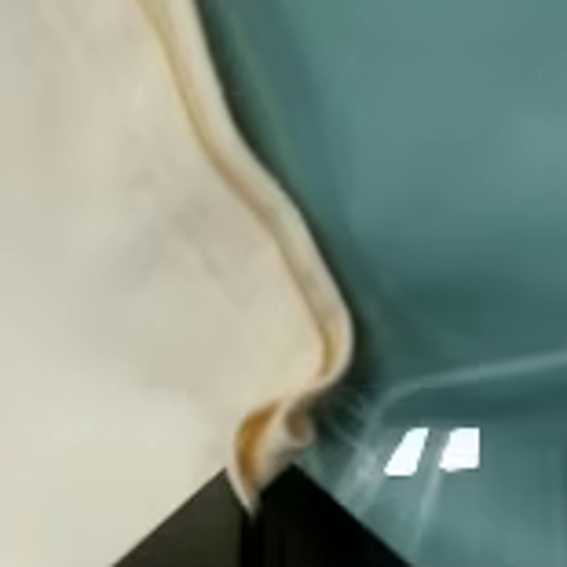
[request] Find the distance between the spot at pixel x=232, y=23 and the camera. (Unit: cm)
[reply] About 13.9 centimetres
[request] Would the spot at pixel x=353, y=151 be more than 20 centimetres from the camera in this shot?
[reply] No
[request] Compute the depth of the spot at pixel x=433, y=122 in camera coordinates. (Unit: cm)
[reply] About 13.0 centimetres
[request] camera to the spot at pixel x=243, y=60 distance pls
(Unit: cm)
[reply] About 14.1 centimetres
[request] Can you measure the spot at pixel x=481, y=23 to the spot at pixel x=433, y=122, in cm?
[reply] About 1.7 centimetres
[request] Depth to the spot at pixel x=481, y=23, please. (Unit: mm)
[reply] About 119 millimetres
